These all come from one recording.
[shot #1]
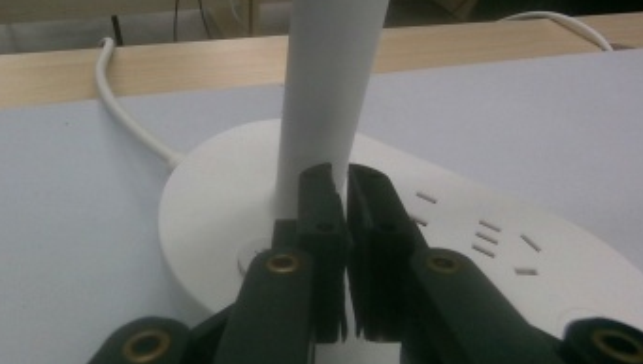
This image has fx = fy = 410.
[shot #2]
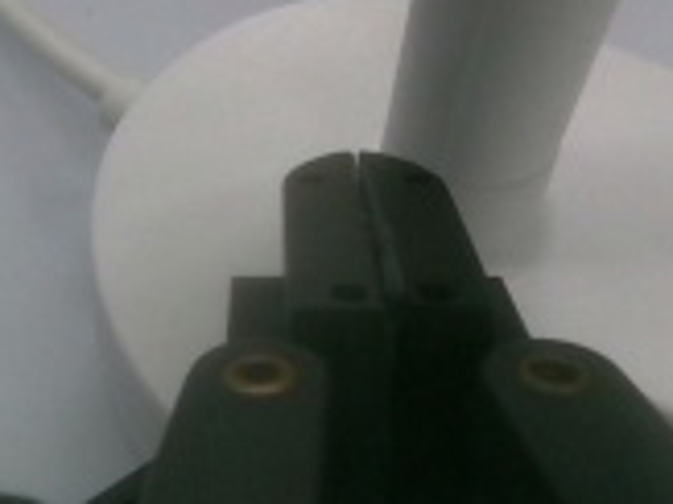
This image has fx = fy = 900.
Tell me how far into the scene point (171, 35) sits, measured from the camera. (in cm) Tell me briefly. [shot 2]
Estimated at 19.2cm.
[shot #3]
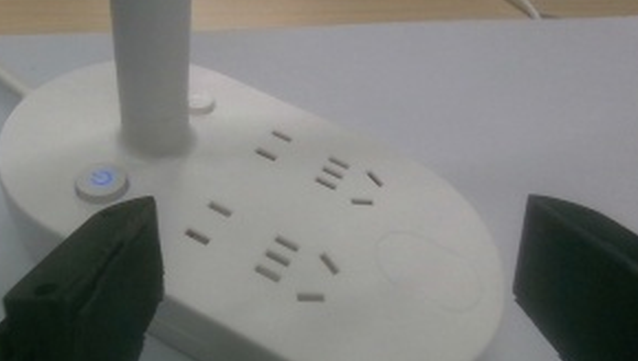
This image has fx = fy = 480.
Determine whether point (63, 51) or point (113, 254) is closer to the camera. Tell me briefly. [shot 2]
Point (113, 254).
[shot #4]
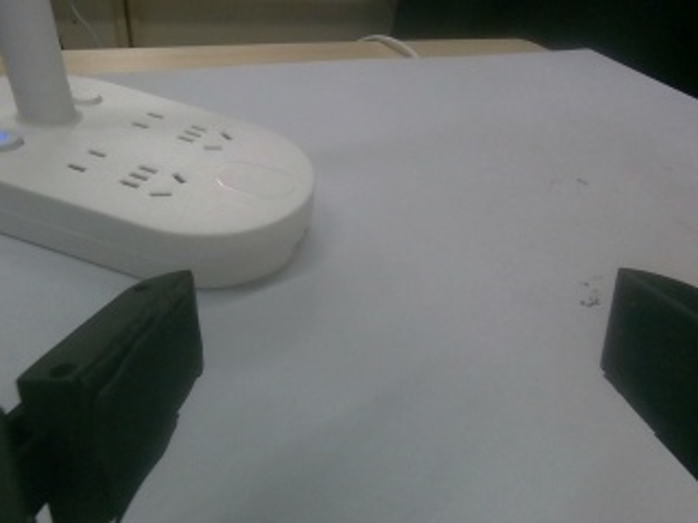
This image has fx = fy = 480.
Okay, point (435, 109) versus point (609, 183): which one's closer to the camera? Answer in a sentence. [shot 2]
It's point (435, 109).
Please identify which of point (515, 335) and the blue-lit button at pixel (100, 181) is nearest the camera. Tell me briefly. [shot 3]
the blue-lit button at pixel (100, 181)
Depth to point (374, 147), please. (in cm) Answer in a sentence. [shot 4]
The depth is 31.4cm.
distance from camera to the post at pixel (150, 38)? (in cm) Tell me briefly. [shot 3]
About 13.0cm from the camera.
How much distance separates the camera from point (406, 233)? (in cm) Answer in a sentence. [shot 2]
It's roughly 8.6cm from the lens.
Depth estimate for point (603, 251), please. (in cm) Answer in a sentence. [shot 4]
It's 26.8cm away.
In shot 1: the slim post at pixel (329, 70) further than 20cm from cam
no
